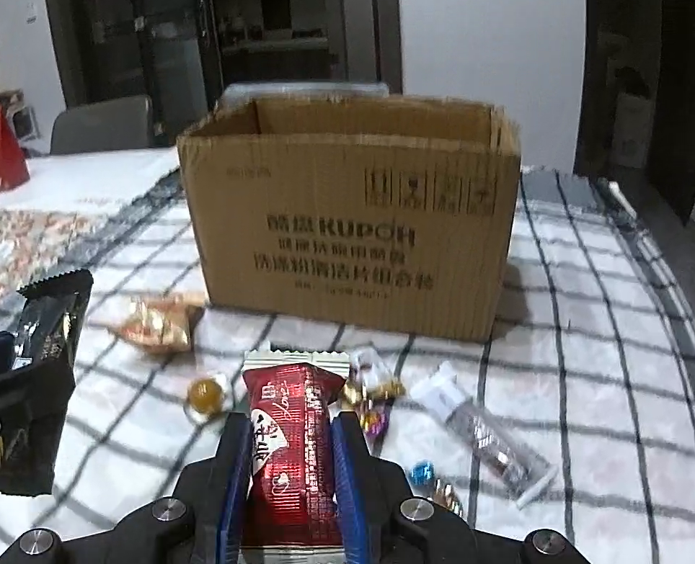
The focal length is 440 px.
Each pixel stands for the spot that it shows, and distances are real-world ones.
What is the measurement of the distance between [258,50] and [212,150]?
3525 mm

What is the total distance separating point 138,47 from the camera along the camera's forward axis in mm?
1596

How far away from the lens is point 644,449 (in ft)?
0.780

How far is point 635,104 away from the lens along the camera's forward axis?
2641 mm

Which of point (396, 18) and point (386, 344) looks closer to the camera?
point (386, 344)

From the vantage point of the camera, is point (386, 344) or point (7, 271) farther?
point (7, 271)

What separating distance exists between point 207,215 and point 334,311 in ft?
0.401

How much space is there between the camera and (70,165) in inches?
33.56

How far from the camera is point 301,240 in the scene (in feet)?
1.027

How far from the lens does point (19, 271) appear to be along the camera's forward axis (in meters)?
0.452

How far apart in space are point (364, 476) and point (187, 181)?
274 mm

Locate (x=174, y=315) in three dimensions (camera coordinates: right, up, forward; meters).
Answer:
(-0.131, -0.025, 0.319)

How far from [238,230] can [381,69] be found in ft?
4.086

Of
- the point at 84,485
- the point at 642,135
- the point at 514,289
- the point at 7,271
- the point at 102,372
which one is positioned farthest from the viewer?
the point at 642,135

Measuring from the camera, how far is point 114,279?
42.3cm

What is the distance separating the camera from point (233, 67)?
3366mm

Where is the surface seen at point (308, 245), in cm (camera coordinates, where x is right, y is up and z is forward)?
(-2.8, 2.6, 31.4)

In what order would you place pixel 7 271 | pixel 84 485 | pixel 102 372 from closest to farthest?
1. pixel 84 485
2. pixel 102 372
3. pixel 7 271

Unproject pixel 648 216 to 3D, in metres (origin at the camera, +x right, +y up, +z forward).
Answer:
(1.857, 0.418, 2.251)

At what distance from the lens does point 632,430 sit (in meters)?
0.252

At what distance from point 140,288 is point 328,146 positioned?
25.5cm

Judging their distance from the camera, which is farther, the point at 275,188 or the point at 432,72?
the point at 432,72

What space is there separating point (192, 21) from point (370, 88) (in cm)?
120.1
